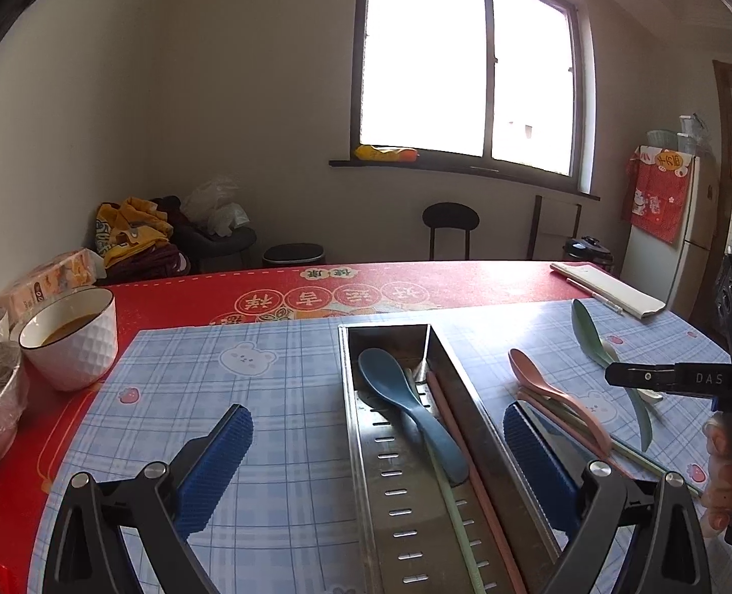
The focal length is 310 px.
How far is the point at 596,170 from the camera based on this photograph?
53.95 inches

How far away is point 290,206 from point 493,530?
1.215m

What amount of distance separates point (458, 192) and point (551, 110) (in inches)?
36.62

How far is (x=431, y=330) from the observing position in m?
0.296

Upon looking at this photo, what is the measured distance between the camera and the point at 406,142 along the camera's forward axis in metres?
1.313

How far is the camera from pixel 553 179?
1.481 m

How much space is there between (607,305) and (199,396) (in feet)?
2.087

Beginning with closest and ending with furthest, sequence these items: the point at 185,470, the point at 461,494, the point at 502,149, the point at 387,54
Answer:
the point at 185,470
the point at 461,494
the point at 387,54
the point at 502,149

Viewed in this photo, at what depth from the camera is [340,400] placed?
25.8cm

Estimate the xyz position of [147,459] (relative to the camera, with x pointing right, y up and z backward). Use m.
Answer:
(-0.173, -0.123, -0.174)

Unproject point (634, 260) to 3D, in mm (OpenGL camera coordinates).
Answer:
(1667, 260, -1396)

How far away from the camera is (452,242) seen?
1.339m

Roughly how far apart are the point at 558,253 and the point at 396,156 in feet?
3.565

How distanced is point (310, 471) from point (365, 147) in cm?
121.3

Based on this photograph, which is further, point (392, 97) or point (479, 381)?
point (392, 97)

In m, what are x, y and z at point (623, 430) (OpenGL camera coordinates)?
(0.242, -0.122, -0.197)

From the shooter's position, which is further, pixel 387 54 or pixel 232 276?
pixel 387 54

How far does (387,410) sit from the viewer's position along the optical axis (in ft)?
0.808

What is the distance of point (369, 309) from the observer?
417 millimetres

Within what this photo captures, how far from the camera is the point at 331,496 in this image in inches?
6.70

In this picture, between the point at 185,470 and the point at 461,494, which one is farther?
the point at 461,494

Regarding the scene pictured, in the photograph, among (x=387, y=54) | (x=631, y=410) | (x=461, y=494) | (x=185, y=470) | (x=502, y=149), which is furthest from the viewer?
(x=502, y=149)

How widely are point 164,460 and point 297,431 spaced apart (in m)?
0.114
